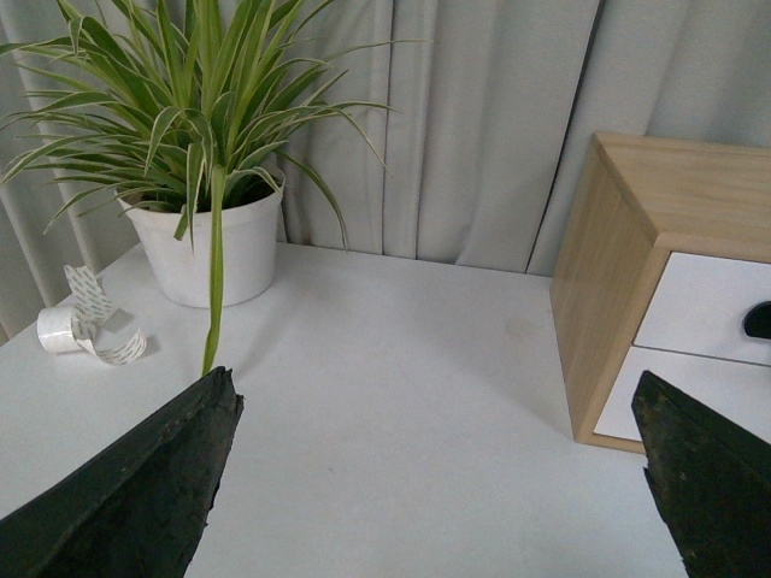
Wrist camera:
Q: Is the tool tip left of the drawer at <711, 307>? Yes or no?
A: yes
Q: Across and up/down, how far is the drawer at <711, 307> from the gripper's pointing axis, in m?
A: The alignment correction needed for the drawer at <711, 307> in the gripper's own frame is 0.218 m right and 0.103 m down.
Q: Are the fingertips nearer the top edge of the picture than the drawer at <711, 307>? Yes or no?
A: No.
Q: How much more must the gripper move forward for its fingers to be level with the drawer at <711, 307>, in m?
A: To be level with the drawer at <711, 307>, the gripper must still advance 0.205 m.
